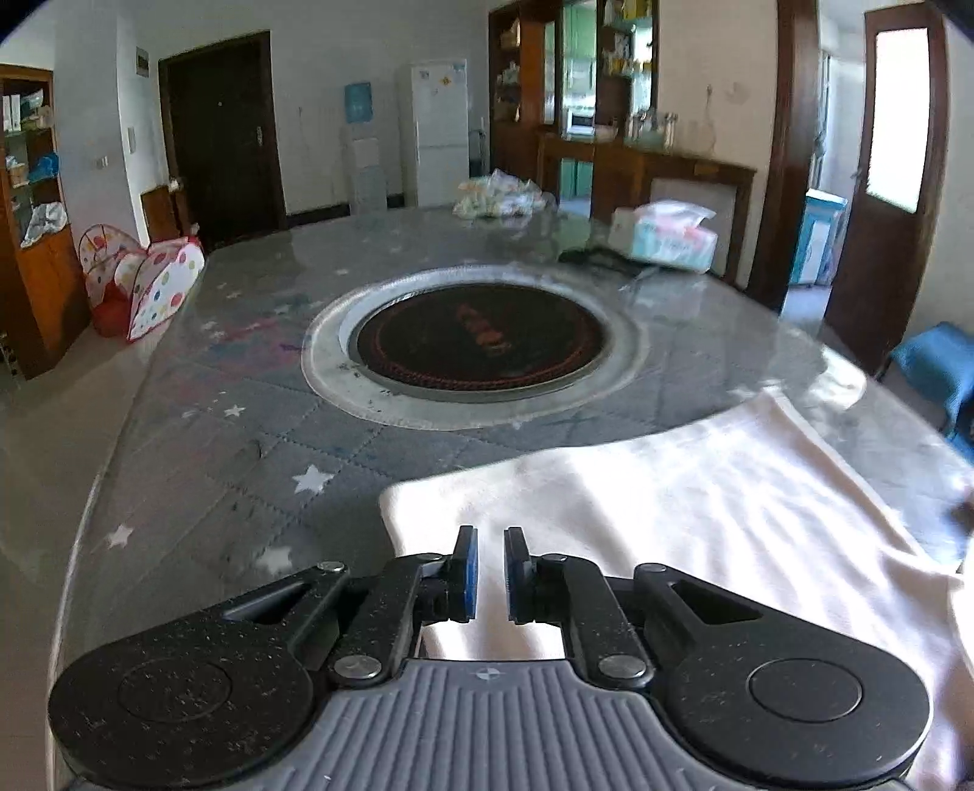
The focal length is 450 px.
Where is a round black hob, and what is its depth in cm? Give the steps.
Position in the image: (481, 336)
Endpoints: (353, 340), (604, 334)
Apparent size = √((604 − 353)² + (340 − 334)²) = 251 px
True size ≈ 22.7 cm
Distance from the camera = focal length × true size ÷ apparent size = 450 × 22.7 ÷ 251 = 40.7 cm
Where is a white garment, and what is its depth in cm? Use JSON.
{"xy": [742, 498], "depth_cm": 22.7}
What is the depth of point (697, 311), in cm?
44.1
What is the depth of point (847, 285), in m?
1.781
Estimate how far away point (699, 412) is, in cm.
29.9
